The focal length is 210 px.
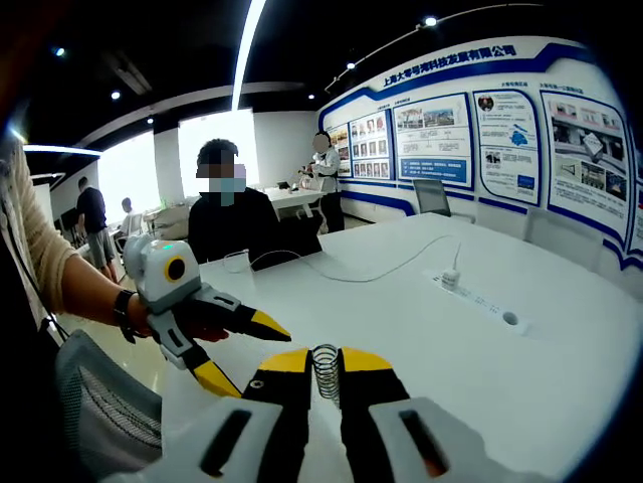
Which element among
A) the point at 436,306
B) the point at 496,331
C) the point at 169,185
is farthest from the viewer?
the point at 169,185

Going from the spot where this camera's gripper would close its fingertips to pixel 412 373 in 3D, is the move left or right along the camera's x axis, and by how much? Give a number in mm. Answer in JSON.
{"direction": "right", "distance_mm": 114}

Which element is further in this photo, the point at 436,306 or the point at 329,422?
the point at 436,306

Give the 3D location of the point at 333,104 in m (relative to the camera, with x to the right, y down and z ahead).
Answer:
(0.147, -2.977, 3.622)

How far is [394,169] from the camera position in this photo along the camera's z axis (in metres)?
2.759

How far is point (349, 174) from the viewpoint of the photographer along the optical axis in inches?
152.45

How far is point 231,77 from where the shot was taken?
2364 millimetres

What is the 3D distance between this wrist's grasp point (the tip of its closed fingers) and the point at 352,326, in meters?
0.236

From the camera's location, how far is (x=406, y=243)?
680 millimetres

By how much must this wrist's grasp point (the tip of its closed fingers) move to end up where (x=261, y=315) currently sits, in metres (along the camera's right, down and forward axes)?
(-0.075, 0.012, 0.094)

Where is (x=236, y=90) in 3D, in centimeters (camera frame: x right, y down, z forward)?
(-140.7, -250.1, 241.5)

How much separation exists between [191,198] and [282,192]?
2.391 meters

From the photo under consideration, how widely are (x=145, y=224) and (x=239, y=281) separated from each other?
434.5 cm

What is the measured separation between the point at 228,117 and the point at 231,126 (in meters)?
0.228

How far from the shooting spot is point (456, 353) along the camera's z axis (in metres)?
0.248

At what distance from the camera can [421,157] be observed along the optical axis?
2252 mm

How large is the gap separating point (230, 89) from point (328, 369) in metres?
4.239

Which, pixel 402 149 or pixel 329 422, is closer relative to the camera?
pixel 329 422

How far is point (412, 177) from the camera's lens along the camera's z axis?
250.7 cm

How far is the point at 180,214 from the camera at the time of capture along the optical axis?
11.212ft

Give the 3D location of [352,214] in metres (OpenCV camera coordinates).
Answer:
(0.524, -0.680, 4.171)

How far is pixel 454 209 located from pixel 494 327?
2.197 metres

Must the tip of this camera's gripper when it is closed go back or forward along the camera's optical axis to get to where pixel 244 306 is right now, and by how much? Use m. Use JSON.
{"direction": "forward", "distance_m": 0.102}

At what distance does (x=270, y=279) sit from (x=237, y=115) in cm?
450.0

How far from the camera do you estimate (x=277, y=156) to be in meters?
4.256

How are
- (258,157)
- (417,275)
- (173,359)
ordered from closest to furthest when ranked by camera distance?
(173,359) < (417,275) < (258,157)

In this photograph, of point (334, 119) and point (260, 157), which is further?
point (260, 157)
